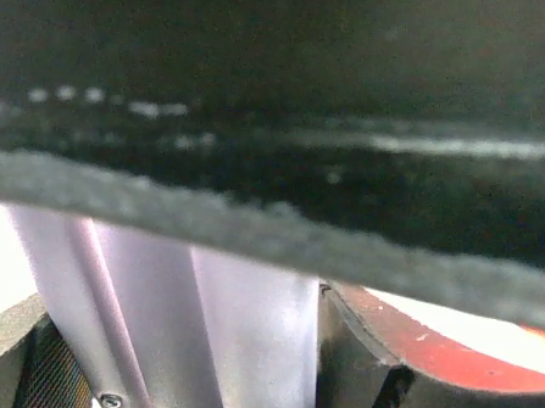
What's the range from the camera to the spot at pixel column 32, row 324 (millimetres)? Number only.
86
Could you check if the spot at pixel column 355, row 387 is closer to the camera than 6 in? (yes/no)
Yes
